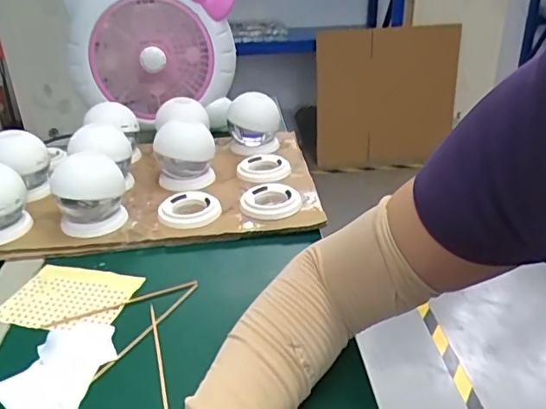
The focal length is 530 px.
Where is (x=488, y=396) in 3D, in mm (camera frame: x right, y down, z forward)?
(615, 548, 1507)

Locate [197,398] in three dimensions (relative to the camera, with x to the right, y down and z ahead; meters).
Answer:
(-0.046, 0.117, 0.319)

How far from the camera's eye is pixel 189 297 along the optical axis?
0.501m

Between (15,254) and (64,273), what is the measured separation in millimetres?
73

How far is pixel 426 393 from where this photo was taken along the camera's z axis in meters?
1.452

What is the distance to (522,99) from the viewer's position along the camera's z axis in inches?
10.06

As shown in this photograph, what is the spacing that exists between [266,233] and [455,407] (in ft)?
3.781

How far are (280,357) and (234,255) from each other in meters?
0.243

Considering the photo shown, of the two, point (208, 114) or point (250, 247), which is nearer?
point (250, 247)

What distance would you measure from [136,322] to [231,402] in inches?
7.13

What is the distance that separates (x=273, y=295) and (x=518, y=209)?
18.8cm

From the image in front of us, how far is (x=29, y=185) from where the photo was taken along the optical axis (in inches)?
25.62

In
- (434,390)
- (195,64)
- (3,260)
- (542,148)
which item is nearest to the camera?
(542,148)

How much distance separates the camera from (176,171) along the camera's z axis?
0.676 metres

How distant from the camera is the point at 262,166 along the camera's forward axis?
2.395 feet

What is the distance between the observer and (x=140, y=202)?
65.9 cm

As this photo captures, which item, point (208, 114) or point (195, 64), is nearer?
point (208, 114)

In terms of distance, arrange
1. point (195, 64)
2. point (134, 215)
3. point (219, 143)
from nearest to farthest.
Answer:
point (134, 215) → point (219, 143) → point (195, 64)

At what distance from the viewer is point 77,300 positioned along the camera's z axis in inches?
19.71

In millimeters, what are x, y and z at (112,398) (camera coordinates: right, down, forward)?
(-122, 148, 403)

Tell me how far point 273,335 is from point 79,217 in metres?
0.320

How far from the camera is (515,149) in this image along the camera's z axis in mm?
255

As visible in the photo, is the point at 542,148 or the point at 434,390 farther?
the point at 434,390
